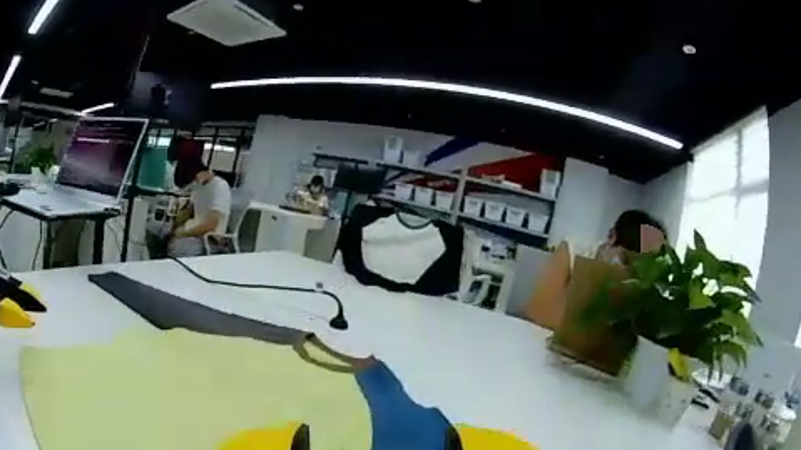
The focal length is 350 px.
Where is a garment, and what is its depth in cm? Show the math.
Location: (393, 255)
Endpoints: (338, 237), (460, 265)
Span in the image = sqrt((460 - 338)^2 + (265 - 237)^2) = 125 px
Actual span: about 47.2 cm
Depth = focal length * actual span / span in the image = 350 * 47.2 / 125 = 132.2 cm
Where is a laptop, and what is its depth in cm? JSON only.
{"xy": [92, 179], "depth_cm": 72.1}
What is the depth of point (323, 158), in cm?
586.6
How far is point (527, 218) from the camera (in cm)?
471.7
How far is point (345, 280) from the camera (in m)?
1.13
